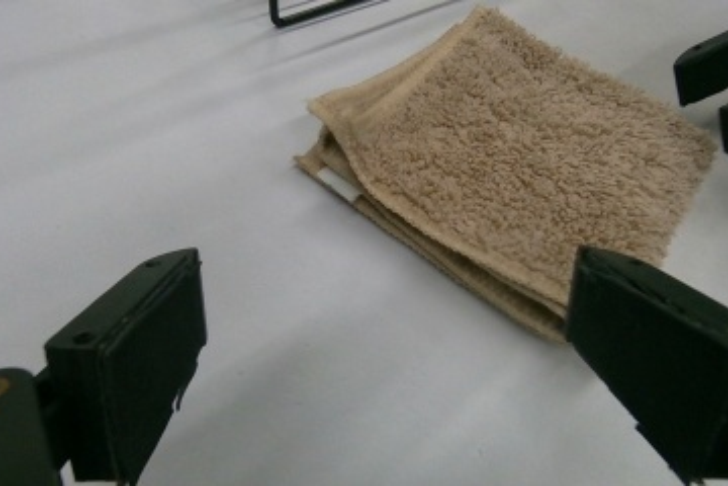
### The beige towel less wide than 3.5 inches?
No

